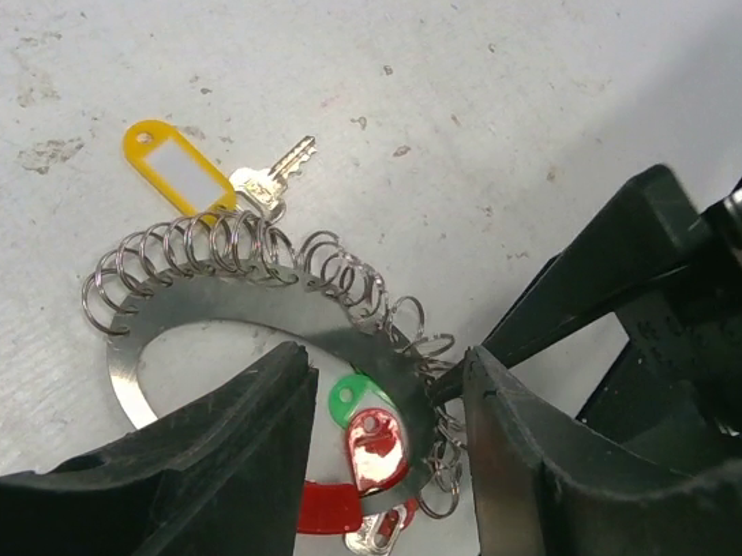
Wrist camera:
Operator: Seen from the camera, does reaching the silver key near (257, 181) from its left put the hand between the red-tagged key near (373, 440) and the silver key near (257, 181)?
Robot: no
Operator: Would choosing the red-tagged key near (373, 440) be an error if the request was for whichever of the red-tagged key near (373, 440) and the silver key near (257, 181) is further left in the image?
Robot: yes
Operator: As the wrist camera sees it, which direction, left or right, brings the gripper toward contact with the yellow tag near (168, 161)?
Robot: left
